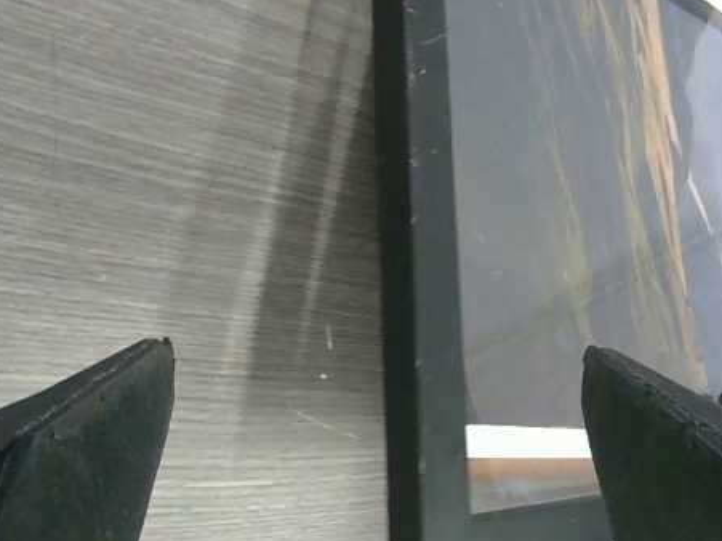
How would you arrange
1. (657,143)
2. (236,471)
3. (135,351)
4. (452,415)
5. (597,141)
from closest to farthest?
(135,351), (452,415), (236,471), (597,141), (657,143)

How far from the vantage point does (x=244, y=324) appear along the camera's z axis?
0.950ft

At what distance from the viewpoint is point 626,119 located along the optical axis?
39.2 centimetres

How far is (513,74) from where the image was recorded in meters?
0.337

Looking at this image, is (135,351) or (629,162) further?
(629,162)

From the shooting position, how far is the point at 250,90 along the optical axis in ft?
0.927

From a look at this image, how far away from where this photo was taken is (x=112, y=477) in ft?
0.385

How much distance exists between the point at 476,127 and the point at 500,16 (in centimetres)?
6.0

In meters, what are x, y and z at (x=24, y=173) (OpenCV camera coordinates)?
(-0.116, -0.033, 0.242)

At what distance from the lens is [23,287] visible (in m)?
0.244

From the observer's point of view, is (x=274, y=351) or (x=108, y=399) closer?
(x=108, y=399)

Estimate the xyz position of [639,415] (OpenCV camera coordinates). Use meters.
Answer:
(0.047, 0.024, 0.114)

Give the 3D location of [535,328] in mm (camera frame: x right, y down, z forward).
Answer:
(84, 28, 329)

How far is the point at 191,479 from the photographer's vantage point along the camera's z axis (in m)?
0.283

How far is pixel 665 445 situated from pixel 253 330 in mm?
210

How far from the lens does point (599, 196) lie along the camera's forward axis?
37.5cm

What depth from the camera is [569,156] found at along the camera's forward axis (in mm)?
361

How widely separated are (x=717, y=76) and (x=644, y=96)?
8.4 cm

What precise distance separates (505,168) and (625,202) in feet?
0.333

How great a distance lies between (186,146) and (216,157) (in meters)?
0.013

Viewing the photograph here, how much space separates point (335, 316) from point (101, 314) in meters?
0.100

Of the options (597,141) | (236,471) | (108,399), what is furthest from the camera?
(597,141)

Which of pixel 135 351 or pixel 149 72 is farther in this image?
pixel 149 72
